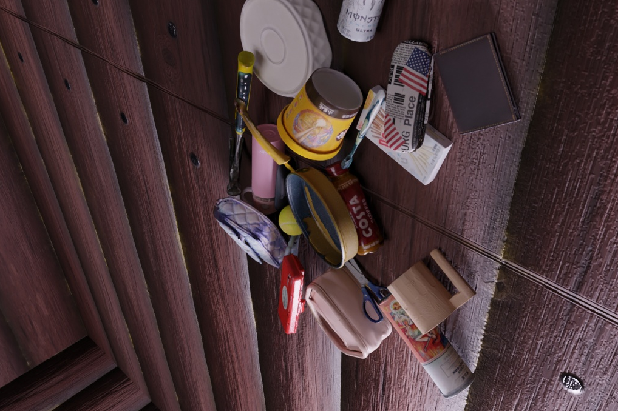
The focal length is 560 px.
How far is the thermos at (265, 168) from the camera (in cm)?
115.1
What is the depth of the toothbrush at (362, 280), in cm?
113.3
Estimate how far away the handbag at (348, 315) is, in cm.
122.3
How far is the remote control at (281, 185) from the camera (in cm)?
113.9
